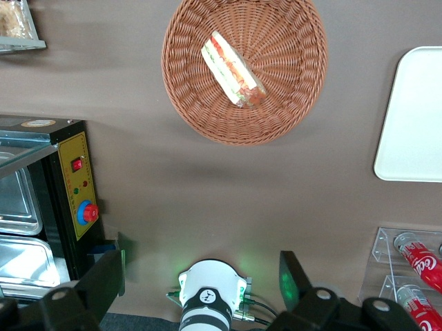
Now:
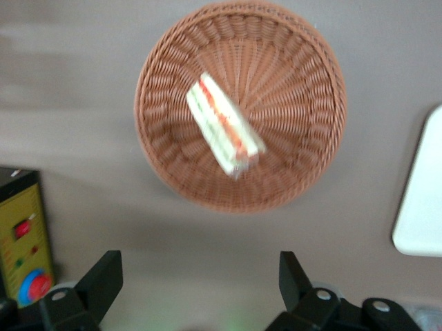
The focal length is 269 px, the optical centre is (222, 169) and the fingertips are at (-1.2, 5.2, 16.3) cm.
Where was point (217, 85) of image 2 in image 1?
[225, 40]
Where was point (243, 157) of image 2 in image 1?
[245, 90]
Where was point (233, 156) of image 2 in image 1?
[238, 90]
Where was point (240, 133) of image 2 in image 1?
[243, 74]
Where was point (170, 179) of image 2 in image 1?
[190, 119]
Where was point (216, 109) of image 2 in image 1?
[224, 57]
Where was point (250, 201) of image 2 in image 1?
[254, 135]
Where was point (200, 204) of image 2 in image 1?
[214, 138]
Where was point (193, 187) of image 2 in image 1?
[208, 126]
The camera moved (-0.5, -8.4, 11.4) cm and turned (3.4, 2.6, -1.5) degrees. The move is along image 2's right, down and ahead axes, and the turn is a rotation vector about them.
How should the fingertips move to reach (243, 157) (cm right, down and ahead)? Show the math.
Same point in image 1: (245, 90)
Lens distortion: small
With the camera's turn undone = (245, 90) rotated by (-3.4, -2.6, 1.5) degrees = (234, 108)
Parallax in y = 108 - 157 = -49 px
Pixels from centre = 108 - 169 = -61 px
Depth = (focal length · move down - pixels from centre · move ahead) / parallax = (269 · (-8.4) - (-61) · 11.4) / (-49) = (-2259.6 - (-695.4)) / (-49) = -1564.2 / (-49) = 31.9 cm
Right of the camera = (x - centre x) · depth / focal length = (243 - 222) · 31.9 / 269 = 2.5 cm
Down from the camera = (y - centre y) · depth / focal length = (157 - 169) · 31.9 / 269 = -1.4 cm
Offset = (right, down, depth) - fingertips = (2.5, -1.4, 31.9) - (-1.2, 5.2, 16.3) = (3.7, -6.6, 15.6) cm
Between the fingers? no
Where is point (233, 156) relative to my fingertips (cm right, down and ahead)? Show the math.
Same point in image 1: (238, 90)
Lens distortion: small
With the camera's turn undone = (238, 90) rotated by (-3.4, -2.6, 1.5) degrees = (227, 107)
Parallax in y = 107 - 156 = -49 px
Pixels from centre = 107 - 169 = -62 px
Depth = (focal length · move down - pixels from centre · move ahead) / parallax = (269 · (-8.4) - (-62) · 11.4) / (-49) = (-2259.6 - (-706.8)) / (-49) = -1552.8 / (-49) = 31.7 cm
Right of the camera = (x - centre x) · depth / focal length = (233 - 222) · 31.7 / 269 = 1.3 cm
Down from the camera = (y - centre y) · depth / focal length = (156 - 169) · 31.7 / 269 = -1.5 cm
Offset = (right, down, depth) - fingertips = (1.3, -1.5, 31.7) - (-1.2, 5.2, 16.3) = (2.5, -6.7, 15.4) cm
Between the fingers? no
